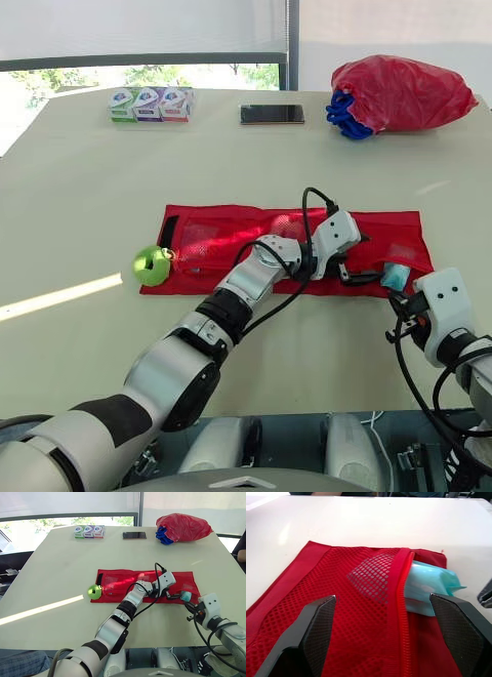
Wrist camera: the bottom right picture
> How far off is point column 268, row 606 from whoever took this picture? Give it in mm. Format: JSON
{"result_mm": 144}
> How far off is point column 455, row 611 from whoever took this picture? Give it in mm. Format: JSON
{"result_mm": 73}
> How far off is point column 313, row 598 from whoever took this picture? Give it in mm. Format: JSON
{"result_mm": 149}
> How far off is the teal packet at column 427, row 588 from whoever took this picture? Give it in mm. Format: JSON
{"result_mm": 122}
> How far off is point column 269, row 629 from whoever took this picture? Give it in mm. Format: JSON
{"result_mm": 126}
> How far off is point column 318, row 657 from whoever took this picture? Give it in mm. Format: JSON
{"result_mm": 68}
> Please identify which of point column 306, row 554 and point column 257, row 664 is nearest the camera. Format: JSON
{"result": "point column 257, row 664"}
